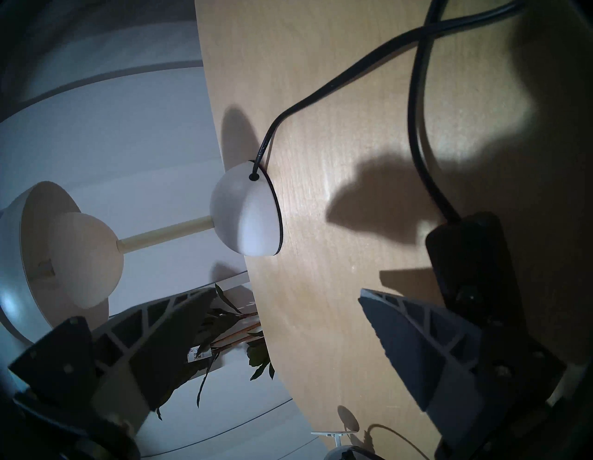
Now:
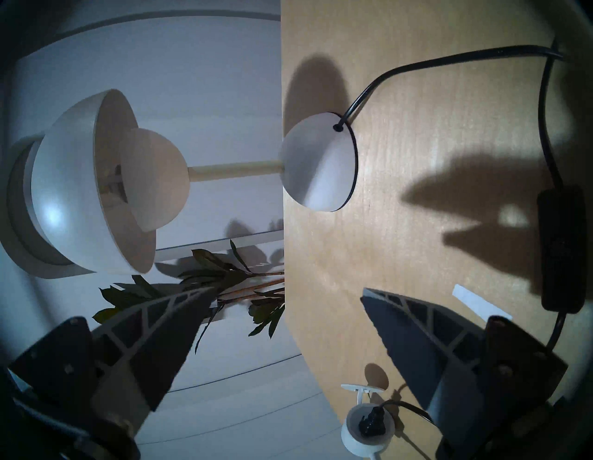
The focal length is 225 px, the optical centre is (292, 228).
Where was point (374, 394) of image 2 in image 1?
[352, 435]
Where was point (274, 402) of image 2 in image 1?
[294, 442]
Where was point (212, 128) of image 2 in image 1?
[182, 177]
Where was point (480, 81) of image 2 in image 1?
[348, 108]
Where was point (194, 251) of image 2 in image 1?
hidden
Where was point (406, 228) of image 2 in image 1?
[327, 269]
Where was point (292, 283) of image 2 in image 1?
[266, 326]
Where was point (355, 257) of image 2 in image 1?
[301, 298]
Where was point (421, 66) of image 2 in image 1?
[300, 105]
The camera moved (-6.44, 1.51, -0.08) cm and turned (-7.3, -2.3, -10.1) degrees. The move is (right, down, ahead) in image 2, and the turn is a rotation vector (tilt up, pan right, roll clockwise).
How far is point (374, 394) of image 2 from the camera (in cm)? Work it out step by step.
In image 1: (352, 435)
Lens distortion: too large to triangulate
Estimated depth ≈ 25.5 cm
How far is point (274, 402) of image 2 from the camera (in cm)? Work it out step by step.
In image 1: (294, 442)
Lens distortion: too large to triangulate
Estimated depth ≈ 204.7 cm
